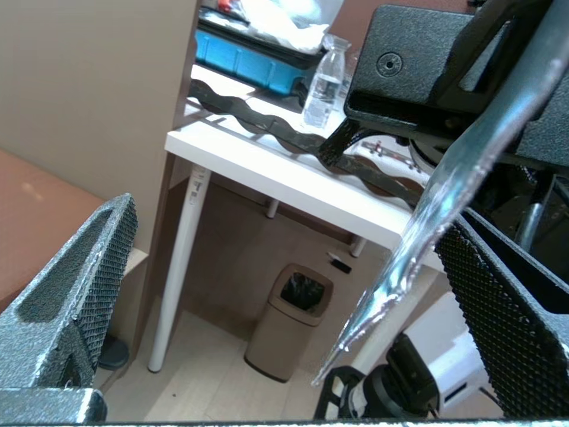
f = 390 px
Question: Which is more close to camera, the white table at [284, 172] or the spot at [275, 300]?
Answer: white table at [284, 172]

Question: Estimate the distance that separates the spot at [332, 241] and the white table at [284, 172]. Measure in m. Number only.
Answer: 1.284

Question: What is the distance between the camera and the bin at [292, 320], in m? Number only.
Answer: 1.051

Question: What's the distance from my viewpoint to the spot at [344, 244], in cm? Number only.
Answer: 194.1

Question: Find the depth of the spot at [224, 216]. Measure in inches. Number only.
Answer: 69.6

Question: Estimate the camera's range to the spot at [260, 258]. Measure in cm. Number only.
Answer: 159.5

